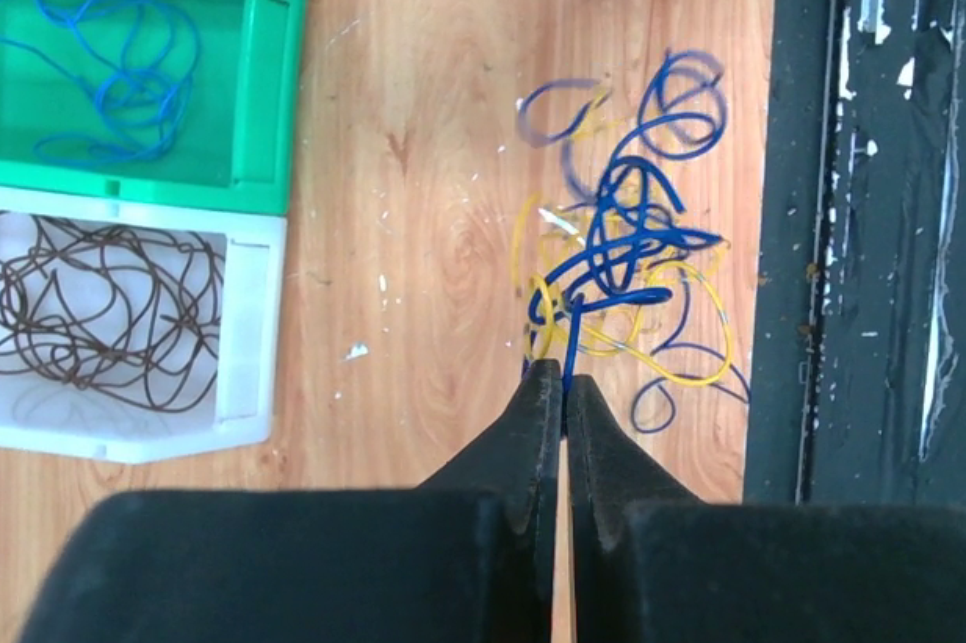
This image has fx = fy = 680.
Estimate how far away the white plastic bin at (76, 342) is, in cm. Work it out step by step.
Physical size ≈ 11.9 cm
Edges: (64, 454), (93, 199)
Size in pixels = √((93 - 64)² + (454 - 199)²) = 257 px
Distance from the camera = focal length × physical size / size in pixels = 680 × 11.9 / 257 = 31.5 cm
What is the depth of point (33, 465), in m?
0.391
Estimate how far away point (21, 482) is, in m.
0.392
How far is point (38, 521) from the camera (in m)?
0.394
